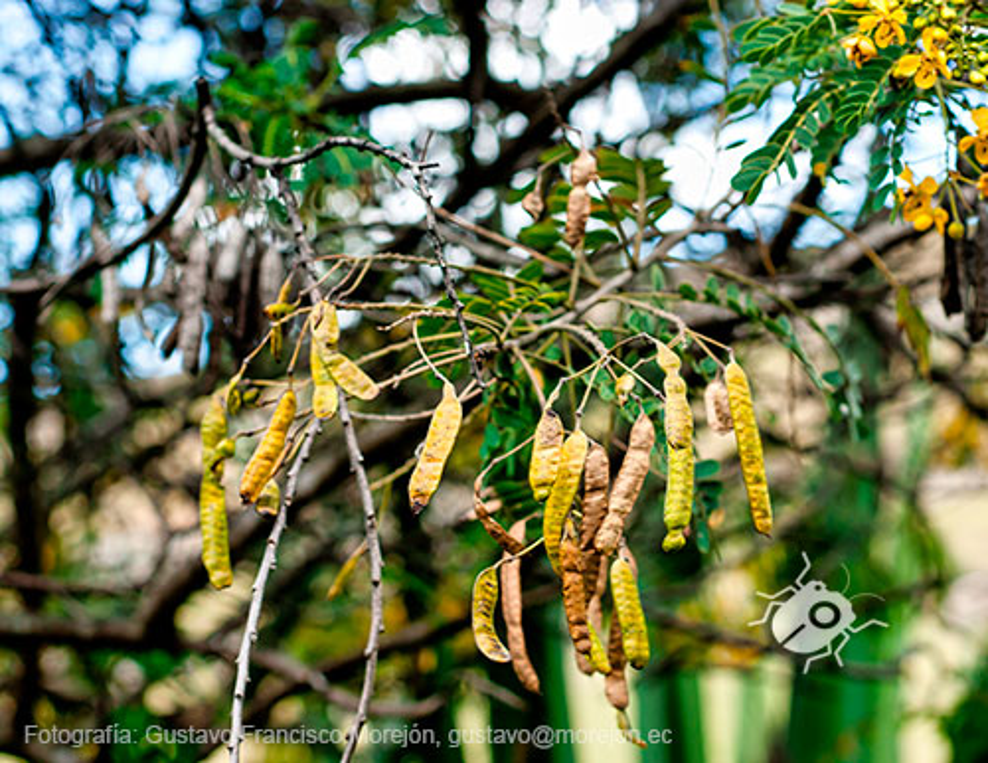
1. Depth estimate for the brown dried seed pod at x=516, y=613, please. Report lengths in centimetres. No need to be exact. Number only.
70
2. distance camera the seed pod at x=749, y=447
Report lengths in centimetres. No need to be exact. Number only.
65
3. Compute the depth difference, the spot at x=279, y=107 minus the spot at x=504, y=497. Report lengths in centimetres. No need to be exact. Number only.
21
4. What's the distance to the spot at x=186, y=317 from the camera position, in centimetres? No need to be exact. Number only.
92
